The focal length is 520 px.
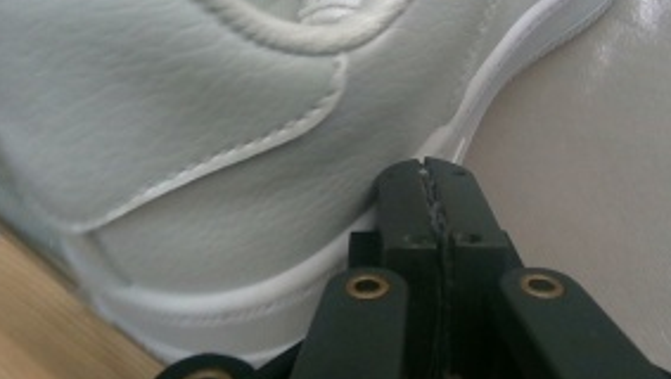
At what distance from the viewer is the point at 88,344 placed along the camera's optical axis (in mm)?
349

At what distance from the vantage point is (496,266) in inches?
3.21

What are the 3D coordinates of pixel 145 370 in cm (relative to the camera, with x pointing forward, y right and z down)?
(33.2, -11.6, 11.2)

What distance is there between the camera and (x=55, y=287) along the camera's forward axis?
0.379 metres

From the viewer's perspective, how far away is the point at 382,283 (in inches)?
2.99

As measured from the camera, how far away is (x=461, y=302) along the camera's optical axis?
0.082 m

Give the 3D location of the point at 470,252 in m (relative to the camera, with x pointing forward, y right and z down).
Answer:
(0.081, 0.022, 0.010)

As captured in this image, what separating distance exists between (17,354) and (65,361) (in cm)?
3.5

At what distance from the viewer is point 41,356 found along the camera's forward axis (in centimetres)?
34.9

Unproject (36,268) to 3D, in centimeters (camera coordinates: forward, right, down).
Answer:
(39.1, -21.4, 5.7)

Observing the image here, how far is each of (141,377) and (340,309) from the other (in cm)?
30.3

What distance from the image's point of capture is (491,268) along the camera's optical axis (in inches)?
3.21

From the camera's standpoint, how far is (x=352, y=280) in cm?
7.7

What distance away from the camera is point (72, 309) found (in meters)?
0.366
